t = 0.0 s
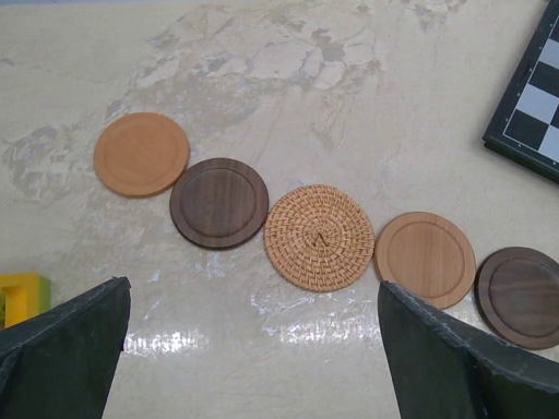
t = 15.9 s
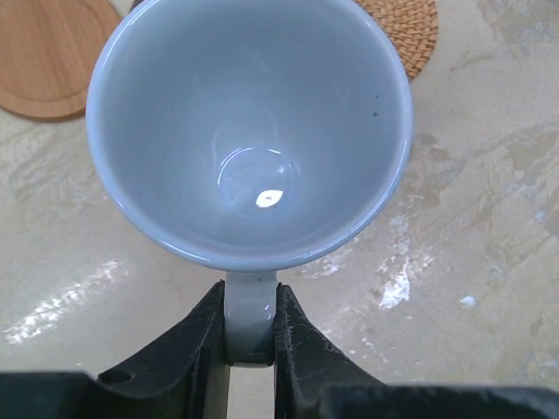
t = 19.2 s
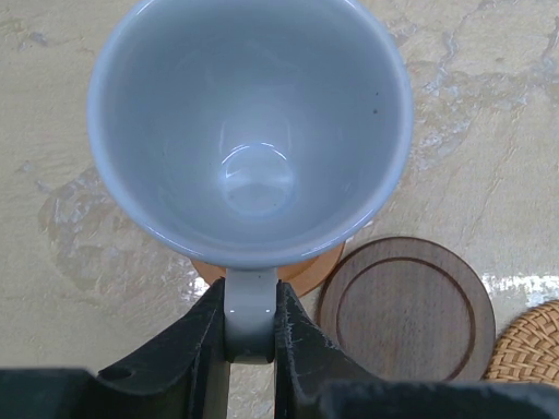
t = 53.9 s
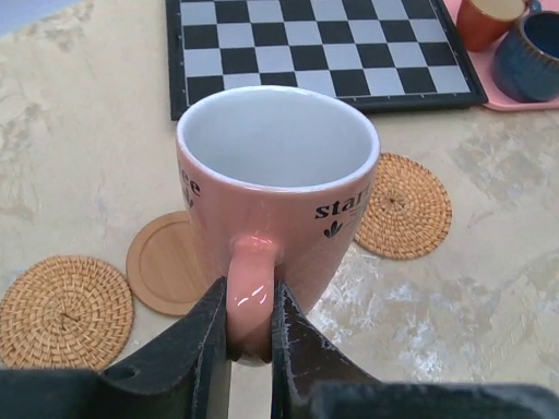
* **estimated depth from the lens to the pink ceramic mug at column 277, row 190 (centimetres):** 11.8
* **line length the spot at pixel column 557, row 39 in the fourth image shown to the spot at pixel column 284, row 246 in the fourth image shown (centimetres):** 46.7
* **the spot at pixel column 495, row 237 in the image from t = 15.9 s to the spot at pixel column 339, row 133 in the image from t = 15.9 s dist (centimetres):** 18.5
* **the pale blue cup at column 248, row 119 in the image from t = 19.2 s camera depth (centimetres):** 15.7
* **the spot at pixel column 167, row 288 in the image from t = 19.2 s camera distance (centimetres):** 23.3
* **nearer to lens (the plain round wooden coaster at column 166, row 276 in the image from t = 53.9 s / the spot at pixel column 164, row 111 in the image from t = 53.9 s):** plain round wooden coaster at column 166, row 276 in the image from t = 53.9 s
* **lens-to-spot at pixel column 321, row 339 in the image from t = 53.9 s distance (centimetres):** 9.2
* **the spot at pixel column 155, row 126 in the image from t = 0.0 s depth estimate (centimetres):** 41.5
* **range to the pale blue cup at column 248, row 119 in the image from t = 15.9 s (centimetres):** 15.4
